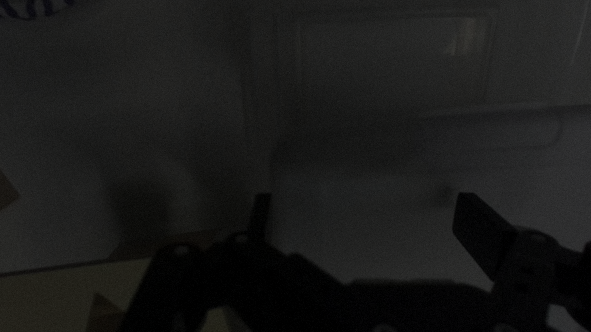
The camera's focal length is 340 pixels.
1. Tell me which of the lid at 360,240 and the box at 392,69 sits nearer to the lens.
The lid
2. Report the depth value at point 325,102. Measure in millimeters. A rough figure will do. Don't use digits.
Two hundred sixty-seven millimetres
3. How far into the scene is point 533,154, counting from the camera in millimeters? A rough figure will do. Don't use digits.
One hundred fifty-three millimetres
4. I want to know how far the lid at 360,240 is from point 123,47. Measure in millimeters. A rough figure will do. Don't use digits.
Two hundred twelve millimetres
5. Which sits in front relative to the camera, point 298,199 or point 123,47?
Point 298,199
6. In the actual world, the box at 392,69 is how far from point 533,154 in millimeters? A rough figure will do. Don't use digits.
One hundred thirty-one millimetres
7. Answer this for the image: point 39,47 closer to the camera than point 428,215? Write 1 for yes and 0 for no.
0
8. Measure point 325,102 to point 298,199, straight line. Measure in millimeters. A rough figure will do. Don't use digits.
One hundred thirty millimetres
